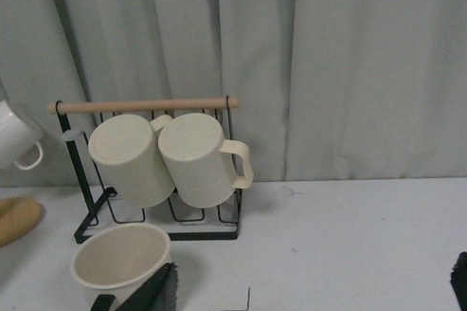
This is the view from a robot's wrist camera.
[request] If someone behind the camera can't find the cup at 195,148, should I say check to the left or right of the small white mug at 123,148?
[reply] Right.
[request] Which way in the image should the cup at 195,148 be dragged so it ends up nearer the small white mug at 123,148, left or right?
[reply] Left.
